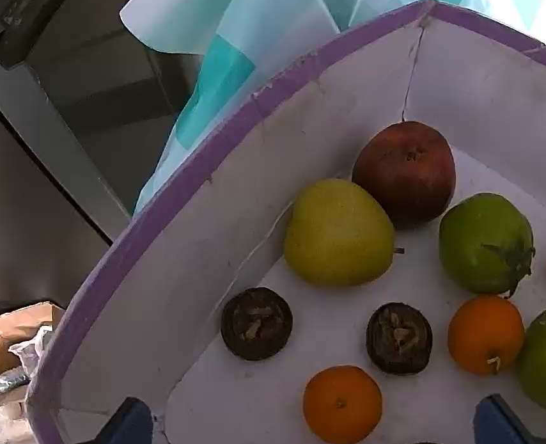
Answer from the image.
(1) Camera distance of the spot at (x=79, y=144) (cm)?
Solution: Around 41.9 cm
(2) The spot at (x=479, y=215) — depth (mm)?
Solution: Around 194 mm
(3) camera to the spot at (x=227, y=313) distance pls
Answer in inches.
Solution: Around 8.5 in
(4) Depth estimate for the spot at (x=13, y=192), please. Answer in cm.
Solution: Around 45.6 cm
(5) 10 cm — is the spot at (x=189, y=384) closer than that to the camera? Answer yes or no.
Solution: No
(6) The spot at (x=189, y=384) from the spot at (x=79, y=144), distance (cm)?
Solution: Around 33.2 cm
